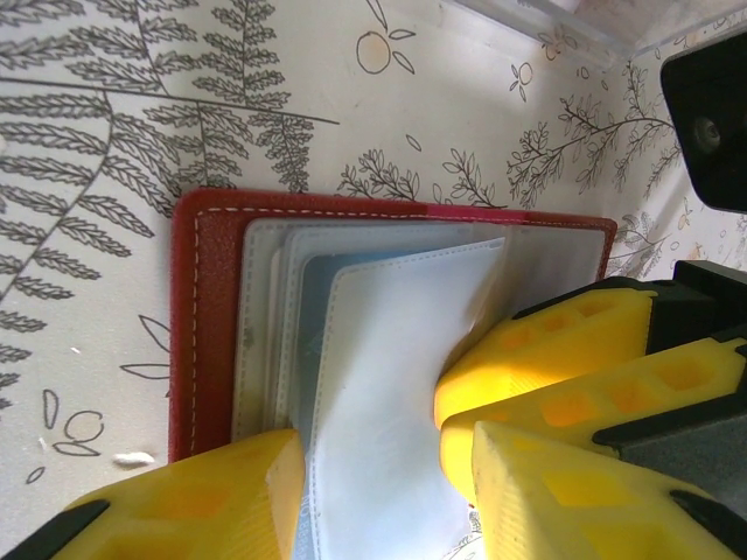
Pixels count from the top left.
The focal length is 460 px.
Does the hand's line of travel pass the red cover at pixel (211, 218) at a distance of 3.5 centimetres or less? no
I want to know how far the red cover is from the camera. about 7.9 centimetres
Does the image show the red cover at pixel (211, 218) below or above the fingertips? above
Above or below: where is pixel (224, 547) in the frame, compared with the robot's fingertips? below
